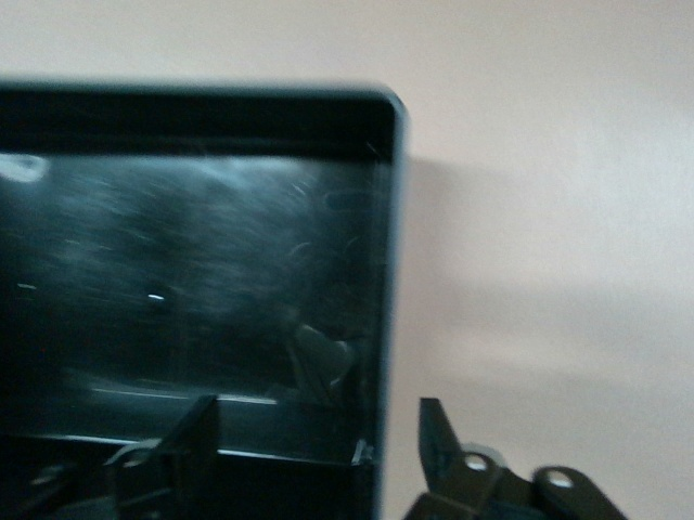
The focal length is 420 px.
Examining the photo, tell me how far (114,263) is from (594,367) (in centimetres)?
30.7

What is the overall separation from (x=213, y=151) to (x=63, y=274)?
0.404ft

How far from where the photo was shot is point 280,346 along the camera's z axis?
0.252 metres

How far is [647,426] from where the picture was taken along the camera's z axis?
0.268m

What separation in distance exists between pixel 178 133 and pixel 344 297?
13.1cm

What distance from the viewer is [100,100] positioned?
19.6 cm

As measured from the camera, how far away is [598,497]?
9.6 cm

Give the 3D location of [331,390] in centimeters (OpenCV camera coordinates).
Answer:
(-1.1, 7.8, 25.3)

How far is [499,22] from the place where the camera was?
243 millimetres

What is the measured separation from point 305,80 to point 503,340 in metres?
0.205

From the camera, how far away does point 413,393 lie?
10.91 inches

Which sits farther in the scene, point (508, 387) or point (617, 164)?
point (508, 387)

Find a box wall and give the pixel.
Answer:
[385,272]

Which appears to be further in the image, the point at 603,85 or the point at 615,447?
the point at 615,447

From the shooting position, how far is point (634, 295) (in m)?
0.258

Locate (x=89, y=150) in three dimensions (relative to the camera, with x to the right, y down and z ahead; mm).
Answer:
(-155, -66, 247)

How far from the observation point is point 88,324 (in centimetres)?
26.0

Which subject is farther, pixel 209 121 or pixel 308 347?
pixel 308 347
